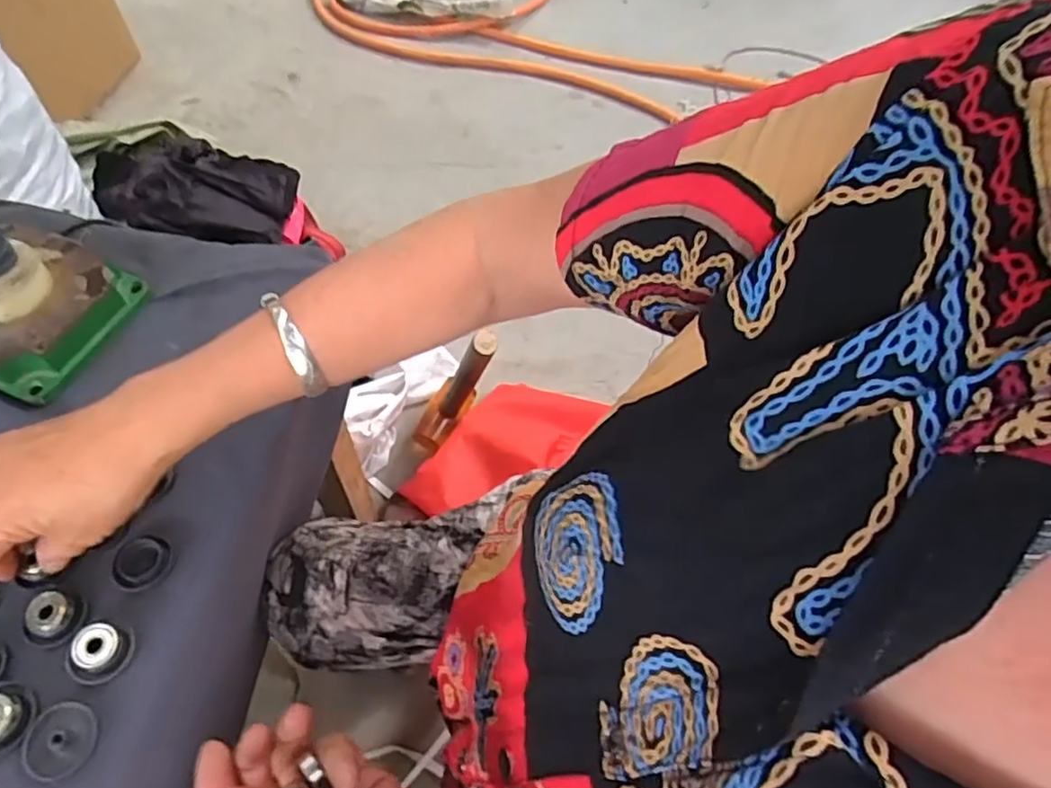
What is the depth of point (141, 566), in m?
0.371
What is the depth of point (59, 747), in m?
0.327
